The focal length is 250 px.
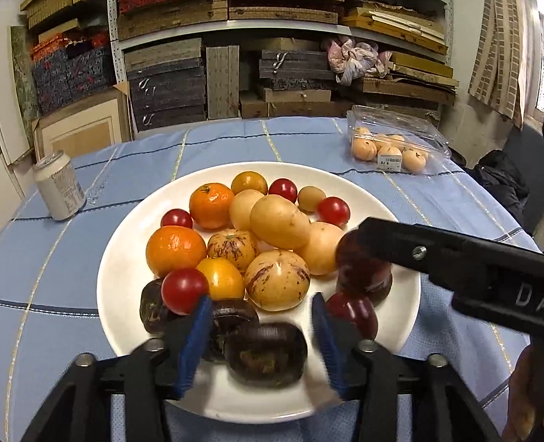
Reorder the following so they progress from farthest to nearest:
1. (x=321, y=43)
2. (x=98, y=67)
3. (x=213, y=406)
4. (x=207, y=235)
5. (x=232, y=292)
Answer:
(x=321, y=43)
(x=98, y=67)
(x=207, y=235)
(x=232, y=292)
(x=213, y=406)

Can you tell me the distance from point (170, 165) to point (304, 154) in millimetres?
214

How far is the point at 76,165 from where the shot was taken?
398mm

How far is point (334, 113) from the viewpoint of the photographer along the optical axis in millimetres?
1206

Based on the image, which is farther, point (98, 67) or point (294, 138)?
point (98, 67)

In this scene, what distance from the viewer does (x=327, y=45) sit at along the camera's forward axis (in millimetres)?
1057

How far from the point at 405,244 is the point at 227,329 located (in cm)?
9.9

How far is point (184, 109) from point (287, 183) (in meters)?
1.11

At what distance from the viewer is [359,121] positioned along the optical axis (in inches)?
13.92

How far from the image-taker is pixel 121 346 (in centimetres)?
11.3

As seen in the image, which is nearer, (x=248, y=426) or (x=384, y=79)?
(x=248, y=426)

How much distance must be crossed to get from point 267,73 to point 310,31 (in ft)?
1.13

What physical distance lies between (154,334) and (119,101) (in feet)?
3.90

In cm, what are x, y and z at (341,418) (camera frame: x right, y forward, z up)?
(4.6, 11.3, -12.3)

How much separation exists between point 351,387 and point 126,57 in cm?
139.1

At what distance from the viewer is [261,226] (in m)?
0.17

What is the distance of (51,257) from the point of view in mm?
207

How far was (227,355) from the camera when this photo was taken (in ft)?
0.36

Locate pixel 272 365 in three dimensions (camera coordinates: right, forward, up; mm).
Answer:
(1, 98, -65)

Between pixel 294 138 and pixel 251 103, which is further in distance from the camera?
pixel 251 103

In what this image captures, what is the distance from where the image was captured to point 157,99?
1.04m

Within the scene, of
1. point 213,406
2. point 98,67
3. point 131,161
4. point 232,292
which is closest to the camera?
point 213,406

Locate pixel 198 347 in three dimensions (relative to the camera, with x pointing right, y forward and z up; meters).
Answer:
(-0.029, 0.085, -0.050)
